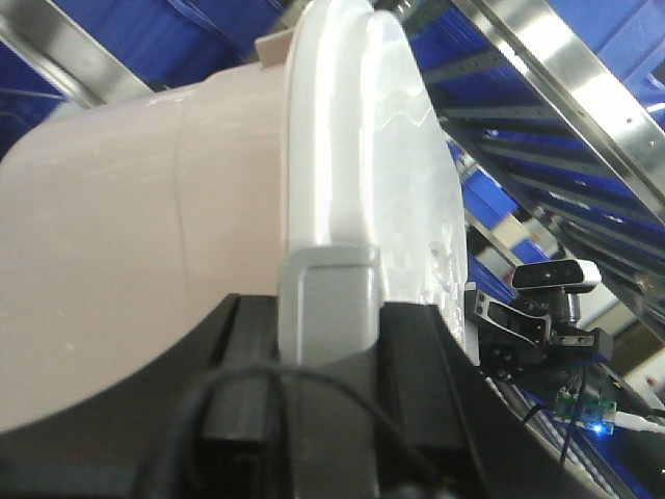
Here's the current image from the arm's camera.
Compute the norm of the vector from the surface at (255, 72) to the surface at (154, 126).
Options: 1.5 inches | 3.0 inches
1.5 inches

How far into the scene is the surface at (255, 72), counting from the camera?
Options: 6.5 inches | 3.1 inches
6.5 inches

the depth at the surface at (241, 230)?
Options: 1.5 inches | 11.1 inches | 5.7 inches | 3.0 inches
5.7 inches

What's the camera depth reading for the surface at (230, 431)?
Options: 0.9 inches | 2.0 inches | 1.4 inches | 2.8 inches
2.8 inches

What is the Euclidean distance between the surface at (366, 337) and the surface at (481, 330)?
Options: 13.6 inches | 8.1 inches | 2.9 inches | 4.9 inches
13.6 inches

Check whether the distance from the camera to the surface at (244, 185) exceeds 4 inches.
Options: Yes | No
Yes

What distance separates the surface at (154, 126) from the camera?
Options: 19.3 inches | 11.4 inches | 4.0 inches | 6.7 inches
6.7 inches

